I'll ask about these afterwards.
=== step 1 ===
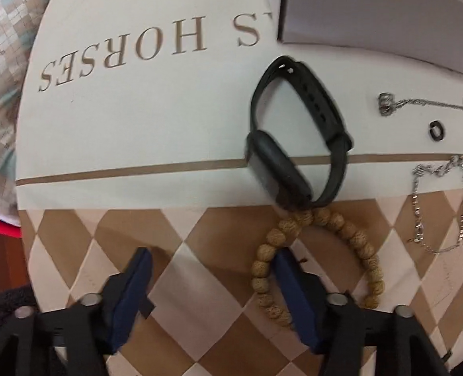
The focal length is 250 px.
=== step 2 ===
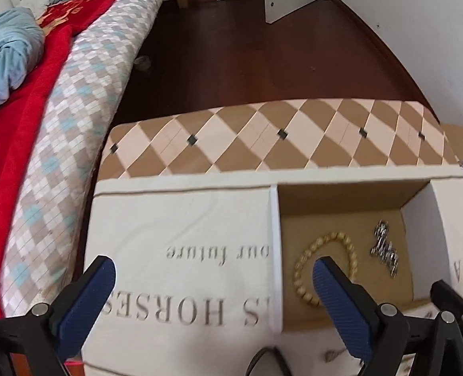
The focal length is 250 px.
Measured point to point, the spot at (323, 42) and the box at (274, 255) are 1.40 m apart.
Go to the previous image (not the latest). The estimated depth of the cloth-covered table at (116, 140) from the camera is 0.13 m.
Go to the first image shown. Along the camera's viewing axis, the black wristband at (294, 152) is 0.13 m out.
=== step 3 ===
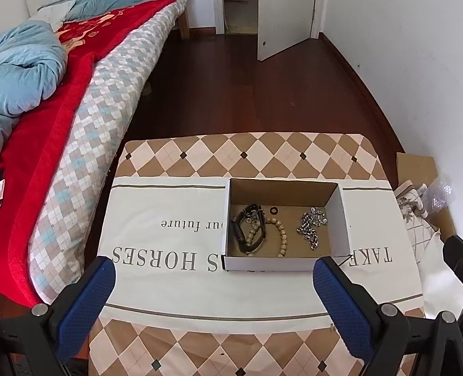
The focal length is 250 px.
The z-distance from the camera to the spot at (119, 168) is 0.47 m.
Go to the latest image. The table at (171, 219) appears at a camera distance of 0.40 m.
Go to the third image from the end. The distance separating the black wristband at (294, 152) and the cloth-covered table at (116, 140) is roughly 0.10 m.
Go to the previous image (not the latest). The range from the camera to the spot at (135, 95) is 1.05 m.
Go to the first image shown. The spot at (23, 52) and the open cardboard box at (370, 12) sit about 0.36 m from each other.
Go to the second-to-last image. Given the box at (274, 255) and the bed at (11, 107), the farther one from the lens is the bed.
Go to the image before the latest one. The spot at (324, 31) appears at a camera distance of 1.21 m.
